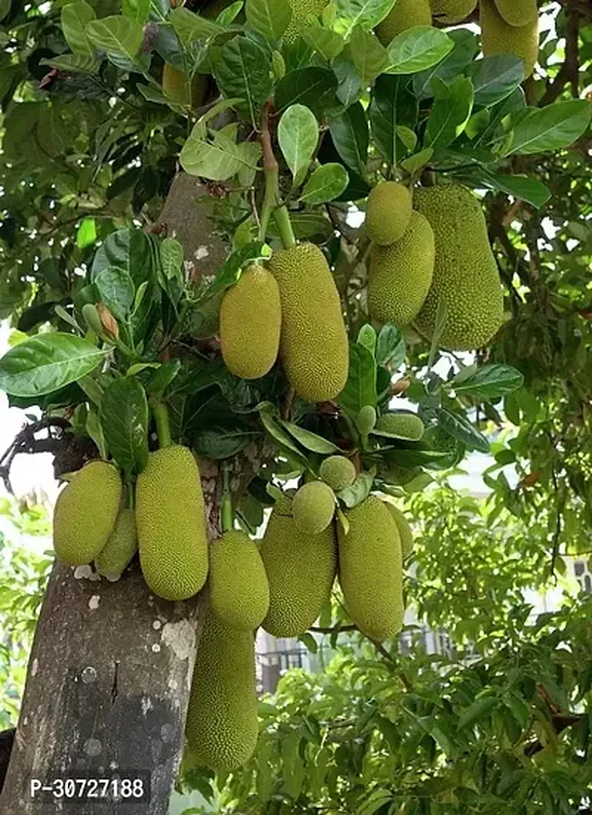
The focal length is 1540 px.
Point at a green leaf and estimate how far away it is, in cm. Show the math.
Location: (126, 423)
Edges: (122, 377), (130, 474)
Apparent size = sqrt((130 - 122)**2 + (474 - 377)**2) = 97 px
Actual size ~ 14.8 cm
Depth = focal length * actual size / apparent size = 1540 * 14.8 / 97 = 235.0 cm
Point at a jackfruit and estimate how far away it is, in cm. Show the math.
Location: (461, 269)
Edges: (450, 185), (469, 349)
Apparent size = sqrt((469 - 450)**2 + (349 - 185)**2) = 165 px
Actual size ~ 28.6 cm
Depth = focal length * actual size / apparent size = 1540 * 28.6 / 165 = 266.9 cm
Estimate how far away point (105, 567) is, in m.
2.33
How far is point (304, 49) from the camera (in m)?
2.42
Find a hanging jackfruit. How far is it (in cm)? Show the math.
Location: (172, 524)
Edges: (167, 447), (175, 599)
Apparent size = sqrt((175 - 167)**2 + (599 - 447)**2) = 152 px
Actual size ~ 23.1 cm
Depth = focal length * actual size / apparent size = 1540 * 23.1 / 152 = 234.0 cm
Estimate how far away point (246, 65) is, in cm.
237.1
